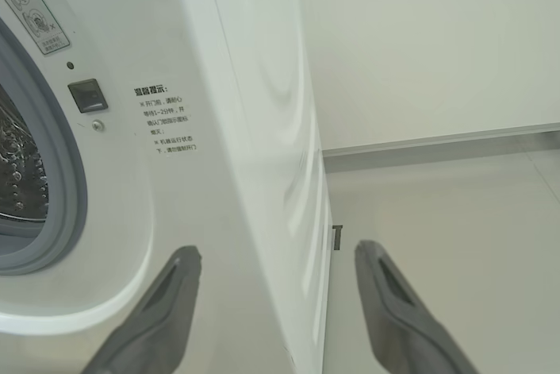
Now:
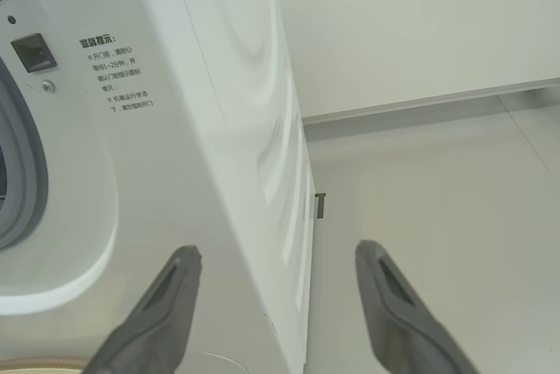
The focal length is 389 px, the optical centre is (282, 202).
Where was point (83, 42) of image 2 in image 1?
[137, 90]
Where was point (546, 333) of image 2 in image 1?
out of view
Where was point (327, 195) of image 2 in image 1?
[344, 227]
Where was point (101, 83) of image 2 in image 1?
[150, 127]
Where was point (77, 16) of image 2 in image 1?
[134, 66]
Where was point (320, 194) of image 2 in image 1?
[337, 226]
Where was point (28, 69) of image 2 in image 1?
[81, 110]
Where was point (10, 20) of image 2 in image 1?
[69, 65]
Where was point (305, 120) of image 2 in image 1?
[326, 152]
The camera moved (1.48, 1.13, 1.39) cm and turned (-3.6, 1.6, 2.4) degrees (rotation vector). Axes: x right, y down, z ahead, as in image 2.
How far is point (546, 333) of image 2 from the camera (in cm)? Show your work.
In image 1: out of view, so can't triangulate
Depth ≈ 51.7 cm
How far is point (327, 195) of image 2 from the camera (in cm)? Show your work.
In image 1: (344, 227)
Lens distortion: small
Without the rotation = (344, 227) rotated by (3.6, -1.6, -2.4) degrees = (333, 200)
Shift in x = 333 - 327 = 6 px, too small to triangulate
Depth ≈ 83.4 cm
